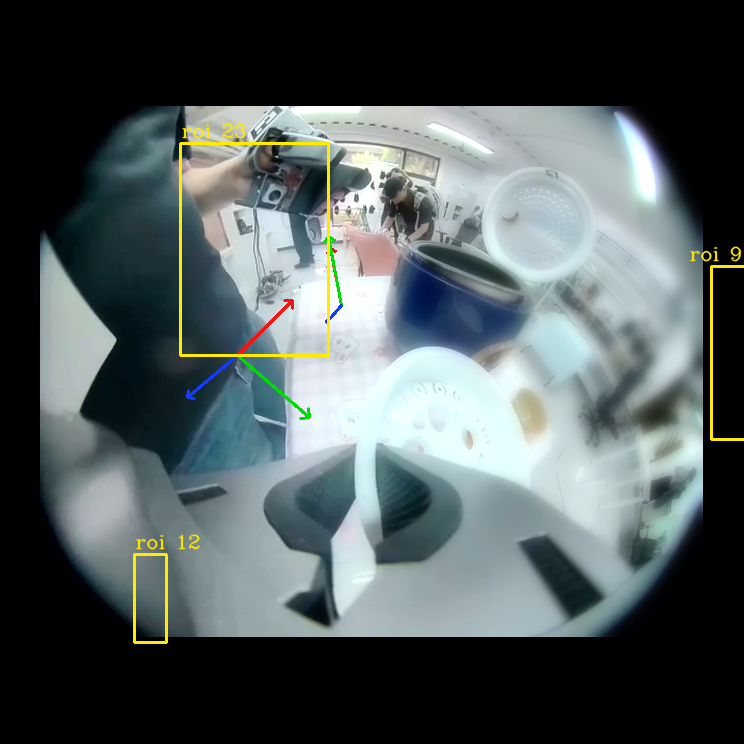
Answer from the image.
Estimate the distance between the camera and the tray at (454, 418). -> 154 mm
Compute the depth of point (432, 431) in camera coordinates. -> 146 mm
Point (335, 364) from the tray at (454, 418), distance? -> 269 mm
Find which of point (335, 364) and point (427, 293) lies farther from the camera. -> point (335, 364)
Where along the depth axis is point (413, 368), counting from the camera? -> 140 mm
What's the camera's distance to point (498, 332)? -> 188 mm
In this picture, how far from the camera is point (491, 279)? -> 276 mm
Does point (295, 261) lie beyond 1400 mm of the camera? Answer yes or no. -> yes
